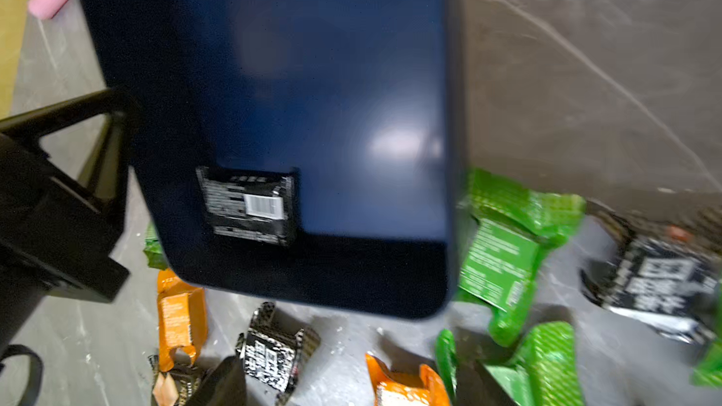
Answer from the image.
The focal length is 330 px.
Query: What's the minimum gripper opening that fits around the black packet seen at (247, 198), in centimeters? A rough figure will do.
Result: 5
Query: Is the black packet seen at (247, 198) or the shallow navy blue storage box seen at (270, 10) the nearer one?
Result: shallow navy blue storage box
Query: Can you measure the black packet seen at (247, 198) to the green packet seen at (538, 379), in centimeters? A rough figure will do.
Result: 21
